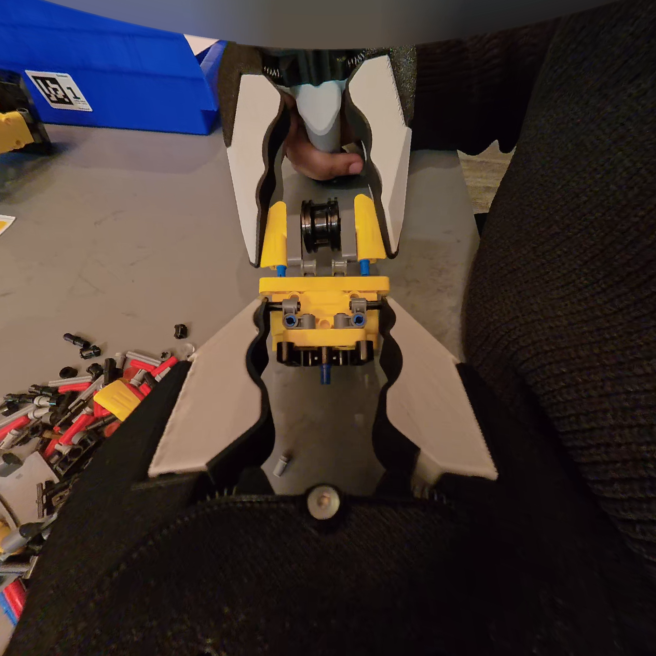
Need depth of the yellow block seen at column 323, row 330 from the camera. 12.9 cm.
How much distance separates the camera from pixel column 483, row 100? 25.2 cm.
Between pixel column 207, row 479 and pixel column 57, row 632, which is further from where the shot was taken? Pixel column 207, row 479.
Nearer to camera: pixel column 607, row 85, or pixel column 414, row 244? Pixel column 607, row 85.
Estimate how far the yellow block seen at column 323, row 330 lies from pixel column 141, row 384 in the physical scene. 12.3 cm.
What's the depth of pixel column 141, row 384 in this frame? 16.8 cm.
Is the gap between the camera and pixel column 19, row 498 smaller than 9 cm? No.
